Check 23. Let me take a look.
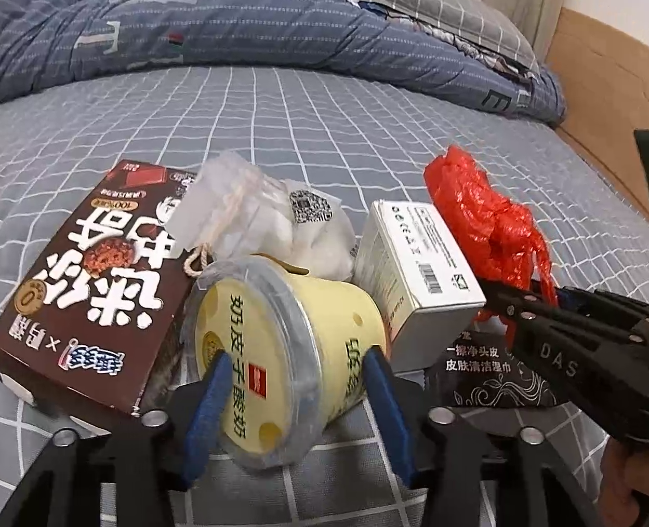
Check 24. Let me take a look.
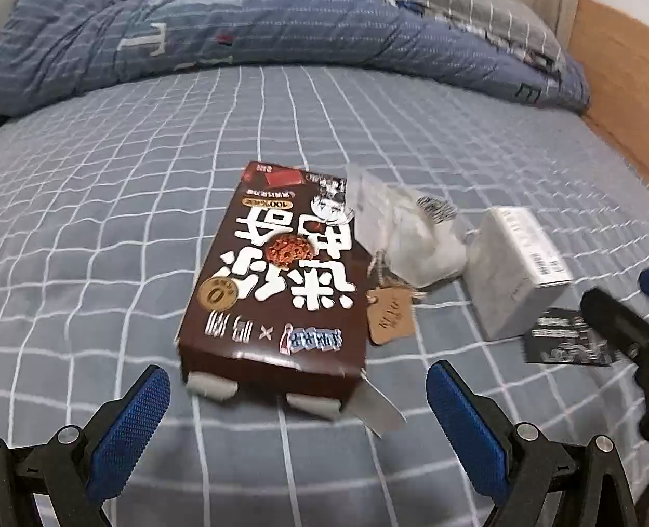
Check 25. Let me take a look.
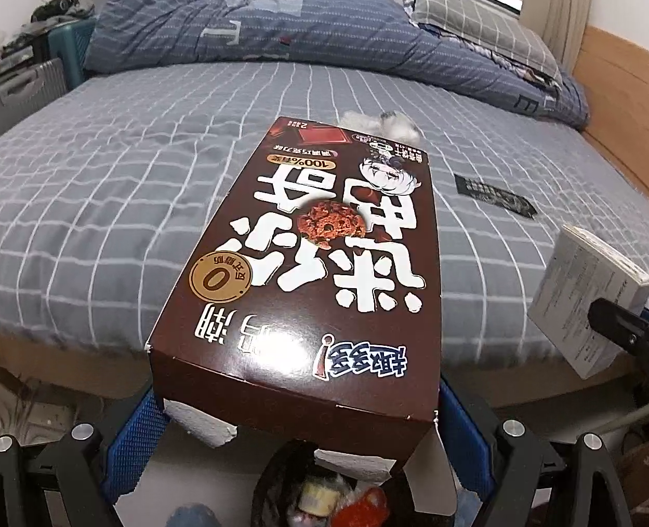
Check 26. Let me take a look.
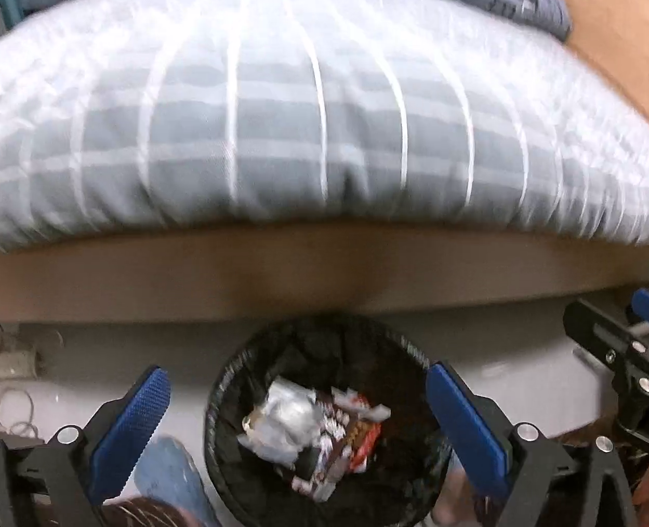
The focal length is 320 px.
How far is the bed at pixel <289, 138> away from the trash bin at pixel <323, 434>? approximately 412 millimetres
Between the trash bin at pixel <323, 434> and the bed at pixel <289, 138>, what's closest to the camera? the bed
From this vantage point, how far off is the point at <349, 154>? approximately 168 millimetres
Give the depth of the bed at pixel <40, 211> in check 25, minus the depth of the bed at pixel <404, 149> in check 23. -181 millimetres
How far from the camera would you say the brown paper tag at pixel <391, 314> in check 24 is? approximately 206 millimetres
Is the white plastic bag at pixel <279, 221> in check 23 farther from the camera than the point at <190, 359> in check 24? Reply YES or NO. YES
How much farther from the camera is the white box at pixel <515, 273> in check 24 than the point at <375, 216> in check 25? 47 millimetres
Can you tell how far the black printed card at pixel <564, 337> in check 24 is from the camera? approximately 213 millimetres
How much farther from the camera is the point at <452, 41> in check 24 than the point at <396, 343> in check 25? 569 millimetres
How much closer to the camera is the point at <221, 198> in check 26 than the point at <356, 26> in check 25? 638 millimetres
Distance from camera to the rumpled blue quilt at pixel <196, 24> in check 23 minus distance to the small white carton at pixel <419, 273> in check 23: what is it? approximately 388 millimetres
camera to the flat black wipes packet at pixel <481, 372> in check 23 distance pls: approximately 180 millimetres
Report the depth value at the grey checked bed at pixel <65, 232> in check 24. approximately 231 millimetres
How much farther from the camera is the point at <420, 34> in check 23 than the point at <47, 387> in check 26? 229 millimetres
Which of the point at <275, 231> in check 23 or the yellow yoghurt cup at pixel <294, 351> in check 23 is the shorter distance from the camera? the yellow yoghurt cup at pixel <294, 351> in check 23
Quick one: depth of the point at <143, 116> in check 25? approximately 447 millimetres
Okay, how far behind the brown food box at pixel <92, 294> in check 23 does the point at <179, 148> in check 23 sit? approximately 197 millimetres
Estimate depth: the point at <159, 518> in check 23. approximately 39 millimetres
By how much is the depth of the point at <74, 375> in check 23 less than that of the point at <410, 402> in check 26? 293 millimetres
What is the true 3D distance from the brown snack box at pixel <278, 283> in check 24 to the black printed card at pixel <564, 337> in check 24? approximately 243 millimetres
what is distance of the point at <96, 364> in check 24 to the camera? approximately 156 millimetres
